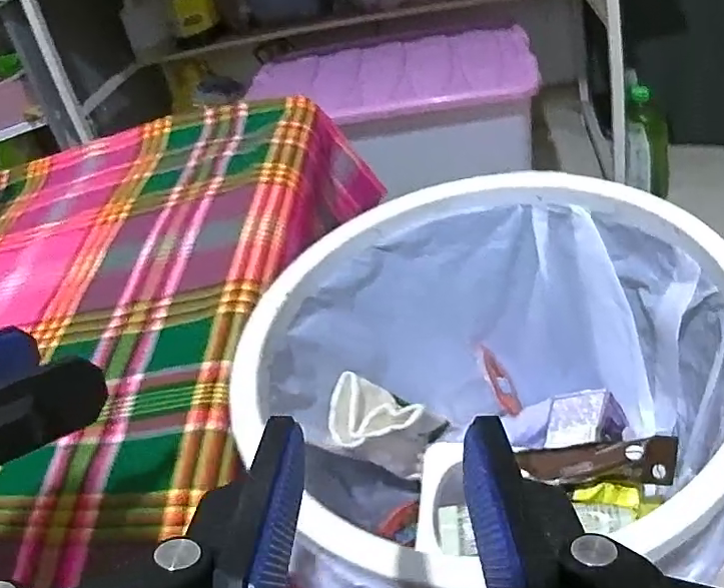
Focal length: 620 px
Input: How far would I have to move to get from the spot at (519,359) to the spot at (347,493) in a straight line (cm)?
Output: 14.1 cm
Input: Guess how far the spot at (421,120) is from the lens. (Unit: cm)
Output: 92.6 cm
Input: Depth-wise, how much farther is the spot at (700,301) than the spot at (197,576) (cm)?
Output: 19.8 cm
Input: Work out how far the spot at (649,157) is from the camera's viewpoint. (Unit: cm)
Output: 99.8 cm
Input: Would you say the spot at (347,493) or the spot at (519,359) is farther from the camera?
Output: The spot at (519,359)
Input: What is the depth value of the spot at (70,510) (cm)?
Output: 24.2 cm
